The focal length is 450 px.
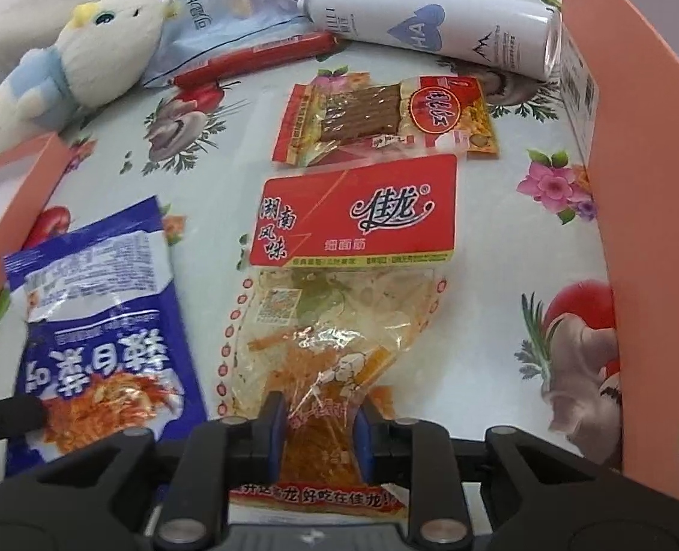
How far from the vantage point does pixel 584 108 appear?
214mm

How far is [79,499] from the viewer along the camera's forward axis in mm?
55

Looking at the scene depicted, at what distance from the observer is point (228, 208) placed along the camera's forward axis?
26.7 centimetres

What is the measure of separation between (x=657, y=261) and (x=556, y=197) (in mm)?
100

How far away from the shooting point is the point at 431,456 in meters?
0.080

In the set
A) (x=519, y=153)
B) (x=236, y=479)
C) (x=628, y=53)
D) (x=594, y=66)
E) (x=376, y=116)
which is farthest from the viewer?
(x=376, y=116)

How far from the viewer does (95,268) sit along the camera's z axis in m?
0.231

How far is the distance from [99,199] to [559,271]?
0.317 meters

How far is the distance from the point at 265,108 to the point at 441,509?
1.036 ft

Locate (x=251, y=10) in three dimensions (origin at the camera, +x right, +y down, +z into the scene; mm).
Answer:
(-82, -260, 373)

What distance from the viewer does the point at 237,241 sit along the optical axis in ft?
0.817

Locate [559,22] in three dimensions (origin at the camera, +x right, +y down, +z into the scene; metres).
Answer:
(0.155, -0.178, 0.247)

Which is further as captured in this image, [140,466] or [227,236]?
[227,236]

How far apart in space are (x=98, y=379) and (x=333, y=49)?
0.318 meters

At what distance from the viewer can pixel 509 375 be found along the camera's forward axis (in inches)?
6.85

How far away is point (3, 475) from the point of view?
187mm

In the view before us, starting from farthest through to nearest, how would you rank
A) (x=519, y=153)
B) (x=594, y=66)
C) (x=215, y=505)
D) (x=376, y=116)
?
(x=376, y=116) → (x=519, y=153) → (x=594, y=66) → (x=215, y=505)

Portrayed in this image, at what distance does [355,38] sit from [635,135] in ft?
0.883

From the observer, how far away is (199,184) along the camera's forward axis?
0.287 meters

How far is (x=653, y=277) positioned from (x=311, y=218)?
138mm

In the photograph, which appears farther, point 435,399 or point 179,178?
point 179,178

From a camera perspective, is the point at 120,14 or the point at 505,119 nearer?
the point at 505,119

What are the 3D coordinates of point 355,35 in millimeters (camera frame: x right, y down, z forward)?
(15, -201, 335)
